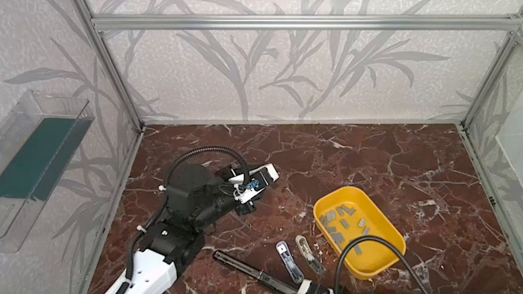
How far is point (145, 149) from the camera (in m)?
1.168
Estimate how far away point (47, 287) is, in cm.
82.0
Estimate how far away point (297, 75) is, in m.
1.130
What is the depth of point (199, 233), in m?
0.574
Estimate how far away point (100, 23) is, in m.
0.949
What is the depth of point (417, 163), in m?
1.134
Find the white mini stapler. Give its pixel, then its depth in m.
(308, 252), 0.907 m
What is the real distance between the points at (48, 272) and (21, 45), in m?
0.521
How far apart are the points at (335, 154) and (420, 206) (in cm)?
30.8
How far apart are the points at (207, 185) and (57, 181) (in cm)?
33.7
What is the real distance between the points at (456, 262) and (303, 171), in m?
0.497
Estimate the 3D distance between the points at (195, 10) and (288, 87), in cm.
37.5
